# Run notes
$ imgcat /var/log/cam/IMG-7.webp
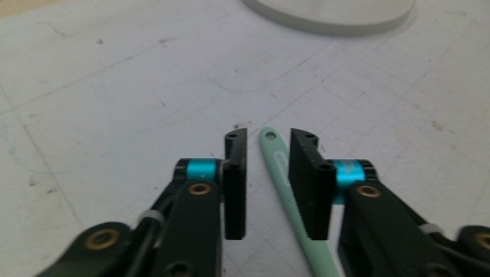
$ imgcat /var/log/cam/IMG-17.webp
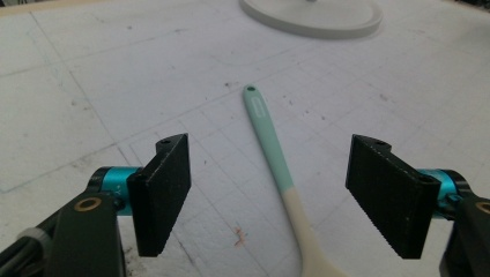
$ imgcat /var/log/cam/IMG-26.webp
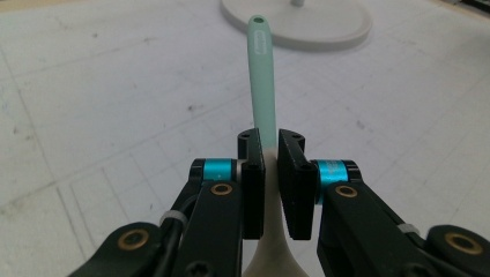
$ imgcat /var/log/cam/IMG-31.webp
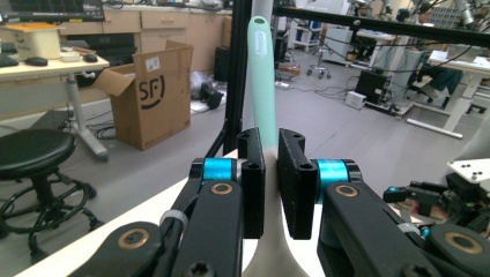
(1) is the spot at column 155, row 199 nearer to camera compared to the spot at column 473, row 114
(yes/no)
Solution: yes
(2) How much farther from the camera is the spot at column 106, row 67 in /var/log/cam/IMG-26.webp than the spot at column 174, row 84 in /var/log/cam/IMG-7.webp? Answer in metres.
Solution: 0.039 metres
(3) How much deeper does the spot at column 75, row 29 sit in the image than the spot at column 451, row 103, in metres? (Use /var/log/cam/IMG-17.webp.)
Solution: 0.038 metres
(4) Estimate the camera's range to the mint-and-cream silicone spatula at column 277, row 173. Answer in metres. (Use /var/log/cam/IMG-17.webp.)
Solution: 0.165 metres
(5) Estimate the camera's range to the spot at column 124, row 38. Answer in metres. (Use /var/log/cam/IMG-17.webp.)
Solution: 0.270 metres
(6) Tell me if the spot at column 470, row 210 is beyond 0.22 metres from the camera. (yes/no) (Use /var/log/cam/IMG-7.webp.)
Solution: no
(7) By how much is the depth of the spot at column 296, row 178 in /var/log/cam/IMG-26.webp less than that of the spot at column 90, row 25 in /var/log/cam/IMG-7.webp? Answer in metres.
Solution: 0.158 metres
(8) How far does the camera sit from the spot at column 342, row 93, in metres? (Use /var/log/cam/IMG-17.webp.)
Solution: 0.235 metres
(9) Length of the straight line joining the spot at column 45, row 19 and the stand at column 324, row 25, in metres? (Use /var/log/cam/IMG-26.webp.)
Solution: 0.321 metres
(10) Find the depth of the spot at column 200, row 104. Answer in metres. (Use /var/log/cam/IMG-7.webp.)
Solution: 0.184 metres
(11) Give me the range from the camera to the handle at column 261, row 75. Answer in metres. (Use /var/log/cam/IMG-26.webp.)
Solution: 0.138 metres
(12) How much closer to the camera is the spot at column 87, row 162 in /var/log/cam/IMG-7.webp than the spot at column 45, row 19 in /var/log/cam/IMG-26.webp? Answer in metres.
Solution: 0.124 metres
